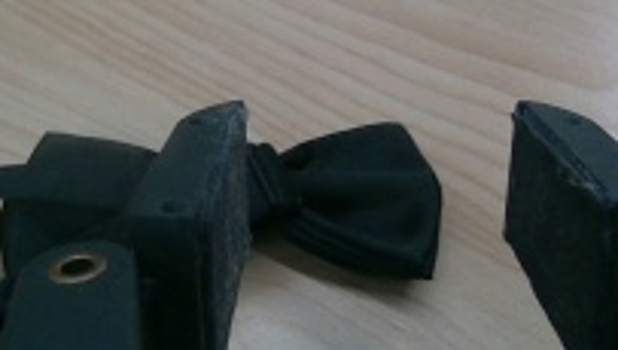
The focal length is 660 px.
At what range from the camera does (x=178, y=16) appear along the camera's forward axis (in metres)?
0.22

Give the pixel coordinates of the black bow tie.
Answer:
[354,199]

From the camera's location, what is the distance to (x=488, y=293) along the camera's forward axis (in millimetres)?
153

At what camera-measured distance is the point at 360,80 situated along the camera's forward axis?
0.646 ft

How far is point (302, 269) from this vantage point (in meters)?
0.16

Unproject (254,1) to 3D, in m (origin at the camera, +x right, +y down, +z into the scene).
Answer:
(-0.018, -0.059, 0.221)

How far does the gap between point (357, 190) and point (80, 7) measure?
0.12 m

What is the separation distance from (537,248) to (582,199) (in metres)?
0.02

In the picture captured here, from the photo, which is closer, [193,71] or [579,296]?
[579,296]

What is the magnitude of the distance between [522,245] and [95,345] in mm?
63

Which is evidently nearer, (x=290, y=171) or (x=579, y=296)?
(x=579, y=296)

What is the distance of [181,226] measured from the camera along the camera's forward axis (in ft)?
0.23

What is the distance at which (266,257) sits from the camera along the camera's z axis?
0.16m

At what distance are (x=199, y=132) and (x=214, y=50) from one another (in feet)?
0.39

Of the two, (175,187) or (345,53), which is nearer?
(175,187)

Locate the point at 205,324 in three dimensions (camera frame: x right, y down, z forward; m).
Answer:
(-0.011, 0.016, 0.075)

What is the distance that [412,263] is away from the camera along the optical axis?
0.15 metres

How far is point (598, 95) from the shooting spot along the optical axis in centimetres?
19.3
